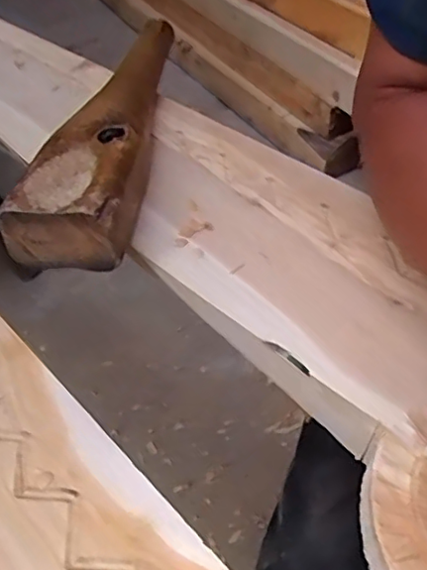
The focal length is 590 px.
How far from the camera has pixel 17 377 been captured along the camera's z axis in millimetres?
311

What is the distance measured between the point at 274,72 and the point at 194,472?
3.033 ft

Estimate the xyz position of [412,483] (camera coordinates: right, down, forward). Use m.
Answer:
(0.086, 0.086, 0.256)

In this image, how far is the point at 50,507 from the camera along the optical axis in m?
0.26

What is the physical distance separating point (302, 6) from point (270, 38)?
0.22 meters

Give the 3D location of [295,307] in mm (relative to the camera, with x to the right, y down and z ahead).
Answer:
(45, 12, 324)

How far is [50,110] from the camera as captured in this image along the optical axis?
0.50 meters

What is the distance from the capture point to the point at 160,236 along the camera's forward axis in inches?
14.53

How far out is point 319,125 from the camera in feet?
4.30

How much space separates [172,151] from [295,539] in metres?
0.29

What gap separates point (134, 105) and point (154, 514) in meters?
0.28

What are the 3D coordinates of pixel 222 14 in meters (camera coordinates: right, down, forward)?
(0.022, -0.675, 1.485)

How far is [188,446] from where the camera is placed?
92.7 centimetres

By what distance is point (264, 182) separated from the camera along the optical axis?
0.40 m

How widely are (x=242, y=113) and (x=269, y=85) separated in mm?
292

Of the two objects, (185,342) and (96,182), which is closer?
(96,182)

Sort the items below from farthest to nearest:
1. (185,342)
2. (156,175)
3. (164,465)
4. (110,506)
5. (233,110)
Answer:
(233,110) > (185,342) > (164,465) > (156,175) > (110,506)

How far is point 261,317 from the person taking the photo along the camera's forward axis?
321 millimetres

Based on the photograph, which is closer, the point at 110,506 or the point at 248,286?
the point at 110,506

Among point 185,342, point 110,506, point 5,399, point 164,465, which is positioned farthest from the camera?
point 185,342

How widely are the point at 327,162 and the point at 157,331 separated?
21.62 inches

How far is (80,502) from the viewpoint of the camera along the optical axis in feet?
0.86

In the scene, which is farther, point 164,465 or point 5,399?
point 164,465
